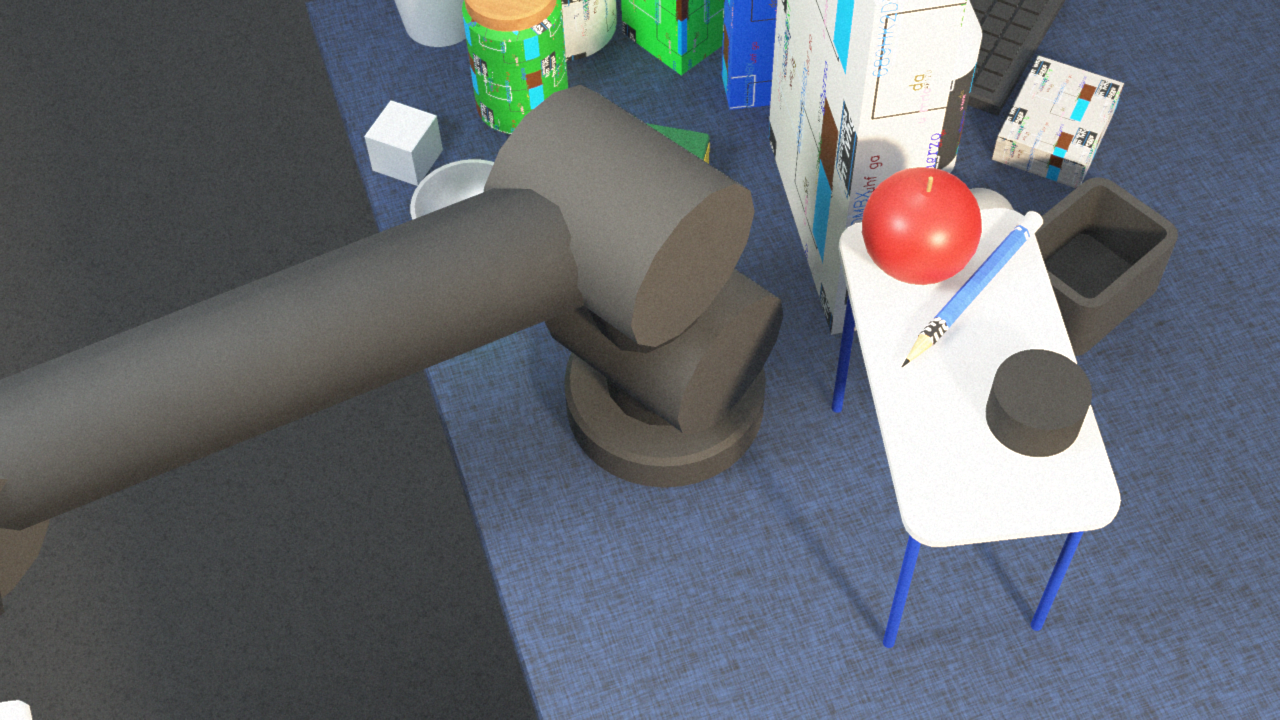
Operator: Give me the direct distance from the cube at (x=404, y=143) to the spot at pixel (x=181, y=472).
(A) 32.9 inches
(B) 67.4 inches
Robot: A
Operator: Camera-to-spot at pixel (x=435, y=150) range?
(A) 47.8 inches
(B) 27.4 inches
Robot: A
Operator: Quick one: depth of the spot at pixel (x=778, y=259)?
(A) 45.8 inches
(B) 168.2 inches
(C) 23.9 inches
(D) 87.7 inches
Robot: A
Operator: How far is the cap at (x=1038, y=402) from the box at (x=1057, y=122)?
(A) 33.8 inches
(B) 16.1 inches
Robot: B
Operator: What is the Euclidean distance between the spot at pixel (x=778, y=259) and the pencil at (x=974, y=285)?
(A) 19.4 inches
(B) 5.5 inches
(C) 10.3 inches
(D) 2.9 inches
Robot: C
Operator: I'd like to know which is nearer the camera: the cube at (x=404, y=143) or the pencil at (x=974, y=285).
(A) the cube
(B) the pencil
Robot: B
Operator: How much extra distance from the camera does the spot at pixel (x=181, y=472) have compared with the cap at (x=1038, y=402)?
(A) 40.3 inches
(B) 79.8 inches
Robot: A
